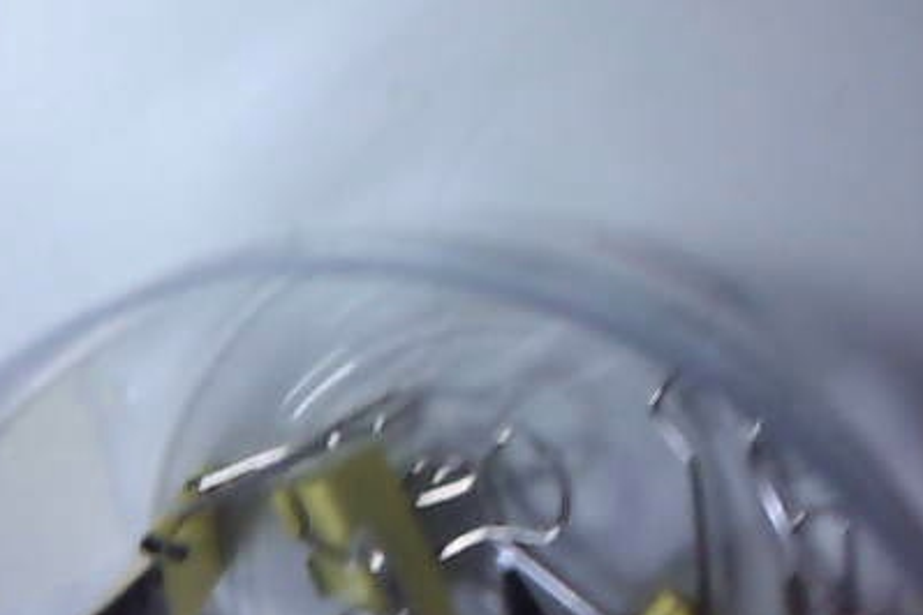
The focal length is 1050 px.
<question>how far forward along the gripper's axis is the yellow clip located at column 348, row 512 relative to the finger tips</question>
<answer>~0.027 m</answer>
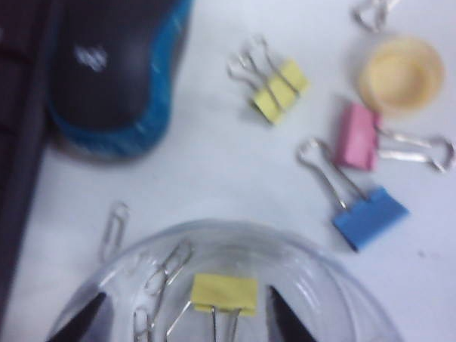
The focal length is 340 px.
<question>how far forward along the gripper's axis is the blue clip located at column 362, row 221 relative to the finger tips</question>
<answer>~0.047 m</answer>
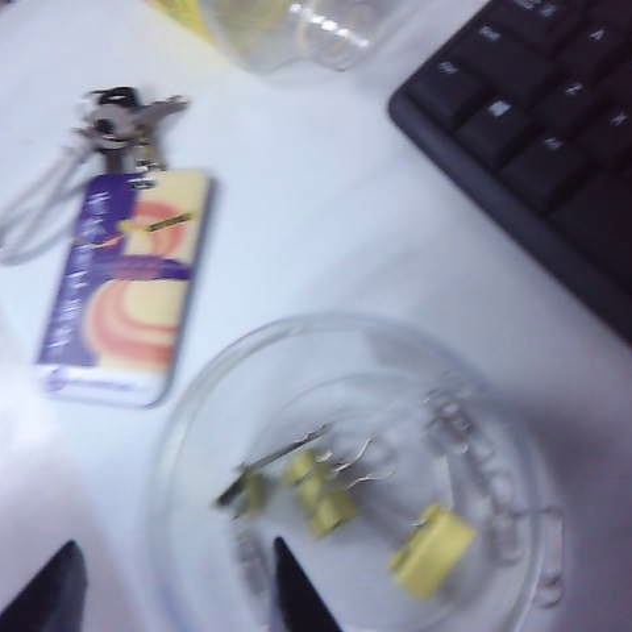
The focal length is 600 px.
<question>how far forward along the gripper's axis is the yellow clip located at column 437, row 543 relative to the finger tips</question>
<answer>~0.054 m</answer>
